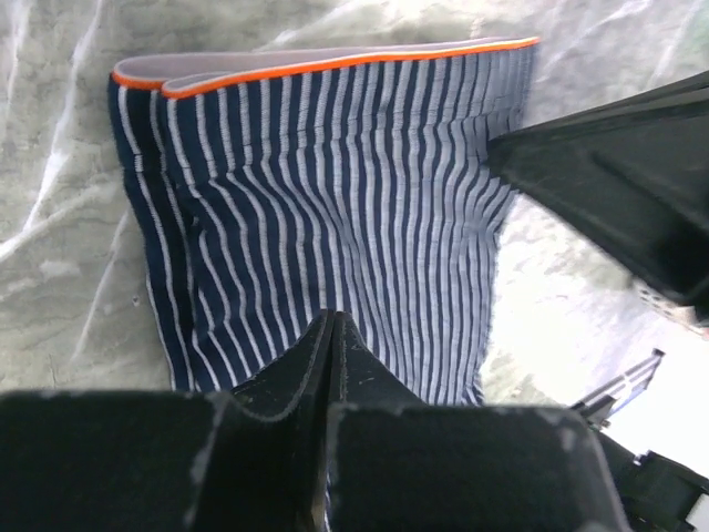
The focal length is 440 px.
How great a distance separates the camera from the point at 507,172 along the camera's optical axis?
155 mm

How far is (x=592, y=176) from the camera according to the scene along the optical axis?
0.463 feet

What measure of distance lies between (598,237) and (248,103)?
0.122m

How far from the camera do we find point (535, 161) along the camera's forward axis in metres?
0.149

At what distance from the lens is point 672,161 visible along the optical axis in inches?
5.01

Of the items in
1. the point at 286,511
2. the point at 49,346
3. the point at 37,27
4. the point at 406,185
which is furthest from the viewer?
the point at 406,185

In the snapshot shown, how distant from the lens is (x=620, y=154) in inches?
5.27

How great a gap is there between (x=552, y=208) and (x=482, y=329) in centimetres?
12.1

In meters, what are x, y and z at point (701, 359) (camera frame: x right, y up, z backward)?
(0.537, -0.140, -0.660)

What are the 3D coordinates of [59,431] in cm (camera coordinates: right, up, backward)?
(-2.2, -1.2, -3.2)

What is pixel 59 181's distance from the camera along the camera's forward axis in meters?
0.111

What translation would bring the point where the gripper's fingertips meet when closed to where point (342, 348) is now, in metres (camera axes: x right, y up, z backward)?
(0.003, -0.002, 0.043)

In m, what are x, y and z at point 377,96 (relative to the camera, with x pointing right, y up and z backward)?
(0.008, 0.060, -0.151)

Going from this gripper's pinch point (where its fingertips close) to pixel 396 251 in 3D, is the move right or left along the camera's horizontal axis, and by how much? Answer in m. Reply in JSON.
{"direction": "right", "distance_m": 0.025}

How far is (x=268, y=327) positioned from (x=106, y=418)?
0.133 metres

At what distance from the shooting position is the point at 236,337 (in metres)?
0.158

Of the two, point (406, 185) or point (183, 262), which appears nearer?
point (183, 262)

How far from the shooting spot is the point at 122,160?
0.117 m

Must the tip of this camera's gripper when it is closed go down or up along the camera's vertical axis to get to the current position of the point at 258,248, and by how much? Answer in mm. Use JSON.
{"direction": "up", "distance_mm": 25}

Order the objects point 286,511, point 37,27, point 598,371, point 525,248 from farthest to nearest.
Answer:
1. point 598,371
2. point 525,248
3. point 37,27
4. point 286,511

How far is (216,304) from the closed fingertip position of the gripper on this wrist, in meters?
0.041

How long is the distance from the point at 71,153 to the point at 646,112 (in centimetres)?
16.0

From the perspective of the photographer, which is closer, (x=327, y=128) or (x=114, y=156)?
(x=114, y=156)

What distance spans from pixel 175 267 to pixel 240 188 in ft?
0.107

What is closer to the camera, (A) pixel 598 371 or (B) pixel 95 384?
(B) pixel 95 384

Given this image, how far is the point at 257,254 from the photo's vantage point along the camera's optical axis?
0.494 ft

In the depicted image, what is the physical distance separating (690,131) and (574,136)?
0.030 m
